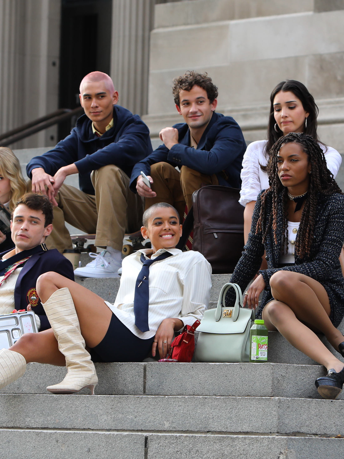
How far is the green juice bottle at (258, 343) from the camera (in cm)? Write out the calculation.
Edge pixels: (258, 319), (258, 362)
Actual span: about 23.1 cm
Span in the image = 362 - 319 = 43 px
Focal length: about 1790 px
Depth = focal length * actual span / span in the image = 1790 * 23.1 / 43 = 961.6 cm
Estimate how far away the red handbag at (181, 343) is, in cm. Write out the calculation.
Edge pixels: (199, 320), (169, 362)
Actual span: about 27.7 cm
Span in the image = sqrt((199 - 169)^2 + (362 - 320)^2) = 52 px
Depth = focal length * actual span / span in the image = 1790 * 27.7 / 52 = 953.5 cm
